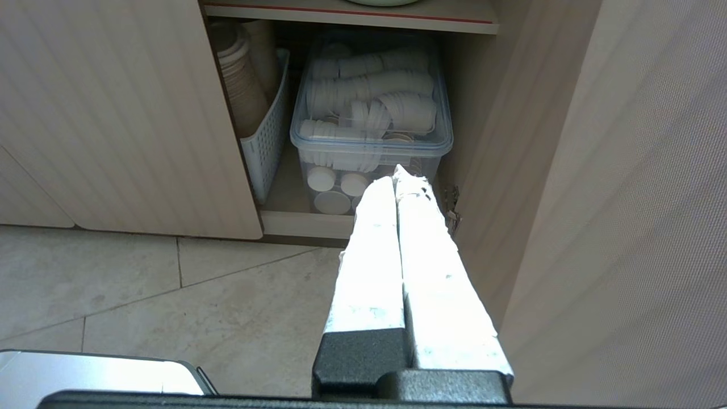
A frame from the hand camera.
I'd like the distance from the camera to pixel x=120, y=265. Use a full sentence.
From the lens, pixel x=120, y=265 is about 82.5 cm away.
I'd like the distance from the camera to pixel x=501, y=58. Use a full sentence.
From the lens, pixel x=501, y=58 is about 53.6 cm away.
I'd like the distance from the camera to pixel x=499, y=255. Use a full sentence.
From the lens, pixel x=499, y=255 is about 53.9 cm away.
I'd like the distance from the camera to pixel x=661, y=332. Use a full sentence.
From the lens, pixel x=661, y=332 is about 26.4 cm away.
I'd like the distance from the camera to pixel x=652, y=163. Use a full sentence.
From the lens, pixel x=652, y=163 is about 27.1 cm away.
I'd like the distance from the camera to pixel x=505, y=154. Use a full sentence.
From the lens, pixel x=505, y=154 is about 51.8 cm away.
